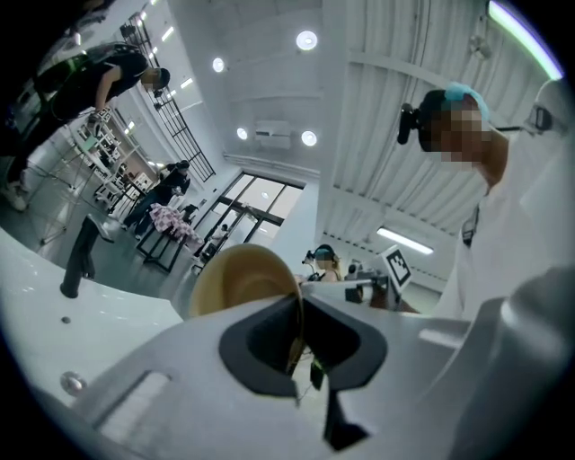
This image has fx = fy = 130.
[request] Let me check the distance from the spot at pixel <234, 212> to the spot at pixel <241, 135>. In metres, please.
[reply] ~3.320 metres
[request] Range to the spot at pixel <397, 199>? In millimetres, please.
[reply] ~1907 millimetres
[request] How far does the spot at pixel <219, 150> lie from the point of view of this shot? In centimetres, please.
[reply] ~570.4 centimetres
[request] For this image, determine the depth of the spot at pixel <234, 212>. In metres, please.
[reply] ~5.188 metres
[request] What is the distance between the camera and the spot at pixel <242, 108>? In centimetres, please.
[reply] ~429.9 centimetres
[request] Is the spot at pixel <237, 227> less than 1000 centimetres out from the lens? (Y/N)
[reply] Y
